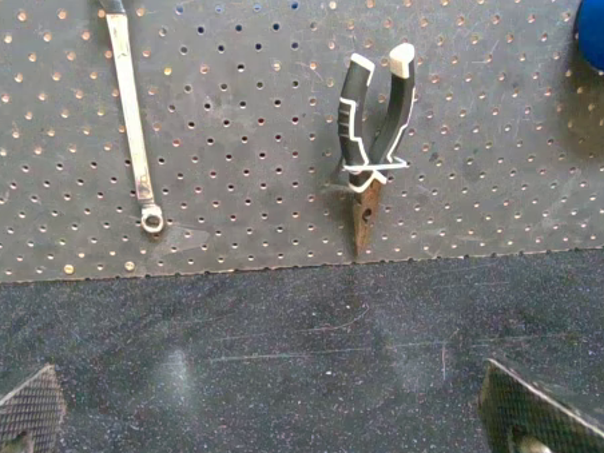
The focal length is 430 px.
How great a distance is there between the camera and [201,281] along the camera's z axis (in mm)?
364

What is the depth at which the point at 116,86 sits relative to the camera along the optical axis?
0.974 ft

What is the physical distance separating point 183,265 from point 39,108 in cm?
16.4

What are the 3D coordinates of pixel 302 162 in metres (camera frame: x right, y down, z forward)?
(0.000, -0.050, 0.343)

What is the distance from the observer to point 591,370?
0.977ft

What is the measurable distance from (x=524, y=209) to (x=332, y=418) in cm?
25.4

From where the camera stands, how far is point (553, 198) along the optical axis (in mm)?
391

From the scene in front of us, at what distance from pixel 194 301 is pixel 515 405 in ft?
0.945

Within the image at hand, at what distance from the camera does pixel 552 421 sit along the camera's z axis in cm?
7.4

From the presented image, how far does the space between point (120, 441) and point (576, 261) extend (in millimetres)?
394

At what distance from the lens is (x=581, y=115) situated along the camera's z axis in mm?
360

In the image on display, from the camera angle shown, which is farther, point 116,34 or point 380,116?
point 380,116

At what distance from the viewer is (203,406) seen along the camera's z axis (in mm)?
260

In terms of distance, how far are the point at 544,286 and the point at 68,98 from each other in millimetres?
397

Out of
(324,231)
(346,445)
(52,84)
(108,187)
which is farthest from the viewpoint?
(324,231)

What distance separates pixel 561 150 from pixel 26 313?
450mm

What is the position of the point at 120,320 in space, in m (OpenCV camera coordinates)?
(-0.139, 0.072, 0.320)

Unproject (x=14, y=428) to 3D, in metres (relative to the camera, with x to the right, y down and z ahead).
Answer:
(-0.056, 0.039, 0.079)

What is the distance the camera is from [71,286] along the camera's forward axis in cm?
35.1

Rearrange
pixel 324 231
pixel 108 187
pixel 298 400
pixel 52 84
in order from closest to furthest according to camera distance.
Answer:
1. pixel 298 400
2. pixel 52 84
3. pixel 108 187
4. pixel 324 231

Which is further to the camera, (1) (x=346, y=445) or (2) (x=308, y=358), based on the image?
(2) (x=308, y=358)

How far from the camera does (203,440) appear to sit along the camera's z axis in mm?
241

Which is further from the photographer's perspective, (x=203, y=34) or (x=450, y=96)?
(x=450, y=96)
